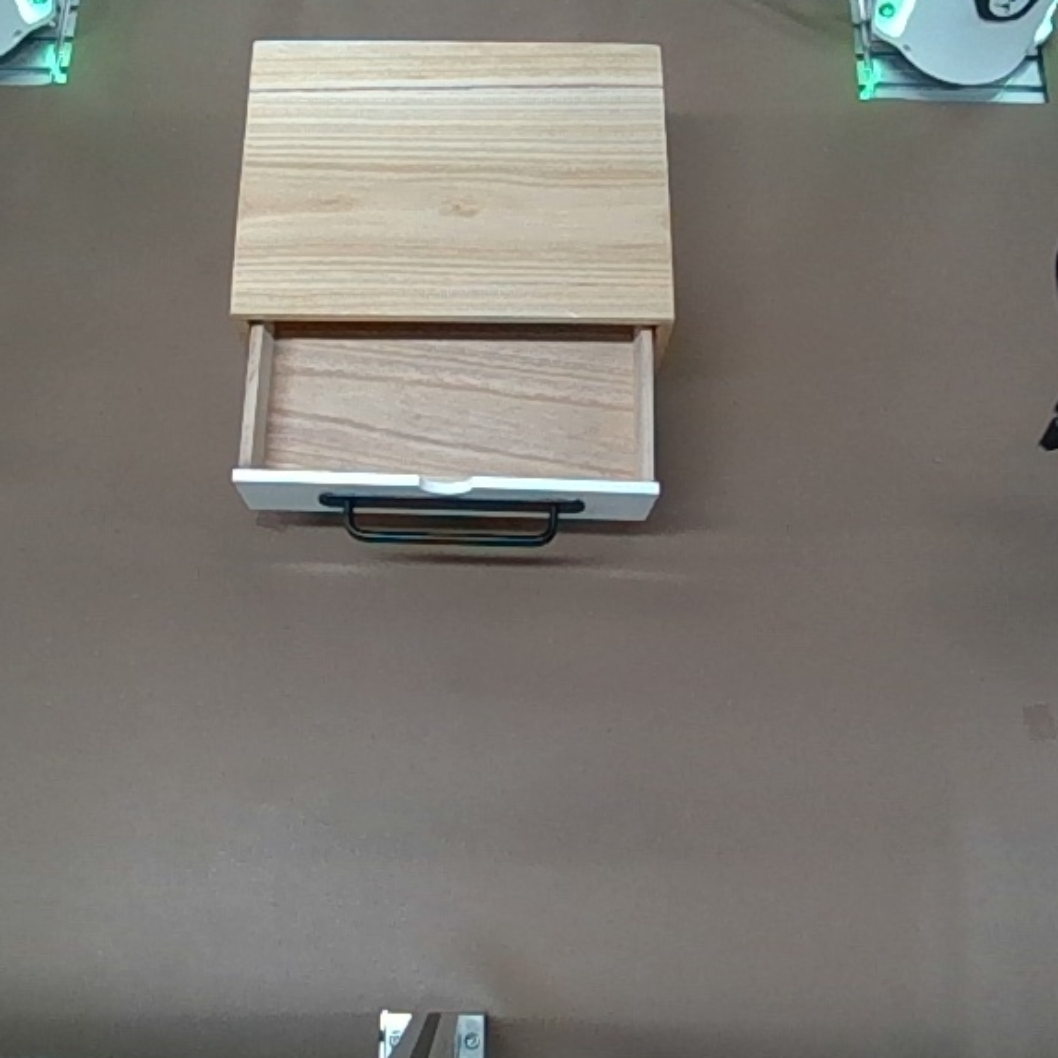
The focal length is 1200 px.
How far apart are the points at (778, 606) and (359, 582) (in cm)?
37.8
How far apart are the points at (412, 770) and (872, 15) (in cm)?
92.6
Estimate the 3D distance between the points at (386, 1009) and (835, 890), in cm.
38.3
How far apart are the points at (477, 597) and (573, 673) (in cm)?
10.9
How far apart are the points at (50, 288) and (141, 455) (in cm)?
20.3
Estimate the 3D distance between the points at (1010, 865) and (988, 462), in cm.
36.0
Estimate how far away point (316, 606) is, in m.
1.084
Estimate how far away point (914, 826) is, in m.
1.019
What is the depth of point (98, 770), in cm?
103.5
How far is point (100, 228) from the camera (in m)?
1.210
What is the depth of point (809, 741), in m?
1.044
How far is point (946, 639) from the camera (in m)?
1.072
